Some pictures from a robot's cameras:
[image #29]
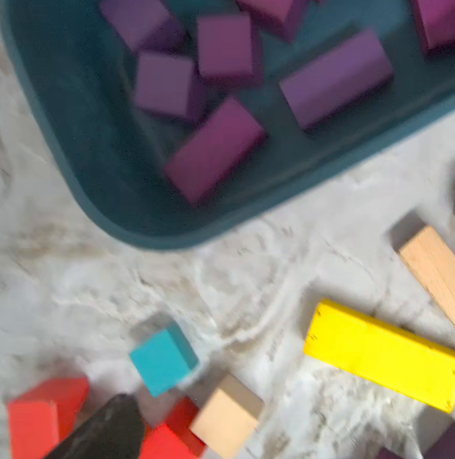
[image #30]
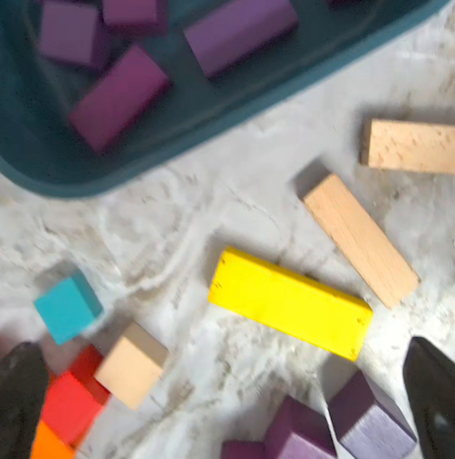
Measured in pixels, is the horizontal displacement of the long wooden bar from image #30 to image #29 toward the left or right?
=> right
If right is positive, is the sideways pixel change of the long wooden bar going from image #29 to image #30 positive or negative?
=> negative
